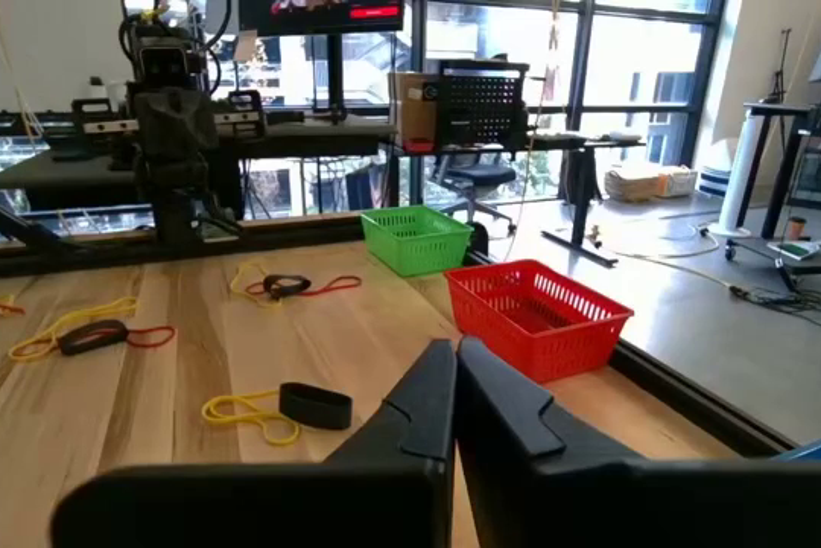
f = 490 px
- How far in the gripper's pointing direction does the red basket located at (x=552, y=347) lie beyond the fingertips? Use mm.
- 250 millimetres forward.
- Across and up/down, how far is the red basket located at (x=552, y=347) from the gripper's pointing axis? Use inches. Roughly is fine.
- Shift 4 inches right and 5 inches down.
